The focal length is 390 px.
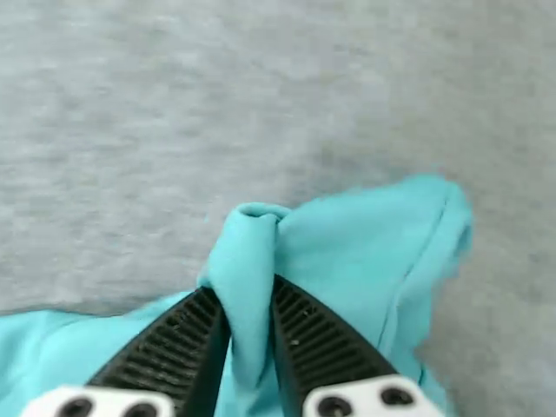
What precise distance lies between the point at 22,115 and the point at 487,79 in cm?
19.4

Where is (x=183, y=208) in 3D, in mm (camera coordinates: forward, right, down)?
(171, -37, 2)

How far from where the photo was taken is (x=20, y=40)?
160 millimetres

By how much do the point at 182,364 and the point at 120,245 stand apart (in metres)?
0.10

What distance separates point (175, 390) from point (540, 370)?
0.613 feet

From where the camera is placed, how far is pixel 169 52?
0.533 ft

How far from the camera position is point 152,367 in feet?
0.28

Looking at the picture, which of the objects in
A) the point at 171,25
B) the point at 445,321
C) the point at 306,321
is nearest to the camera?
the point at 306,321

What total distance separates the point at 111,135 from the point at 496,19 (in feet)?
0.55

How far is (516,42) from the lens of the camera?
0.16 metres

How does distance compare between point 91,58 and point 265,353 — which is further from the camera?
point 91,58

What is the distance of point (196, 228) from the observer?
0.17m

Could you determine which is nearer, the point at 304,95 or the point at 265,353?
the point at 265,353

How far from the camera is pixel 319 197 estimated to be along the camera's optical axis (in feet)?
0.57

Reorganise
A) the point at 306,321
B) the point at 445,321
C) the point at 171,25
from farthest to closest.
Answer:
1. the point at 445,321
2. the point at 171,25
3. the point at 306,321

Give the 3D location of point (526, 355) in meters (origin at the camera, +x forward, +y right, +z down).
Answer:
(0.185, 0.121, 0.071)

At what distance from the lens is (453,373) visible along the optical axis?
0.19 m

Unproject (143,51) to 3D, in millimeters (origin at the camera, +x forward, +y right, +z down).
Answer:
(162, -51, -63)

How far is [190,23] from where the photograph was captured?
161mm

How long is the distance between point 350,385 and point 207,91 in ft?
0.42

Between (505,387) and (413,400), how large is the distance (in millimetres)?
152

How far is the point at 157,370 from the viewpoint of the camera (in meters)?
0.09

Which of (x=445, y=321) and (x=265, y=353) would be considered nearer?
(x=265, y=353)
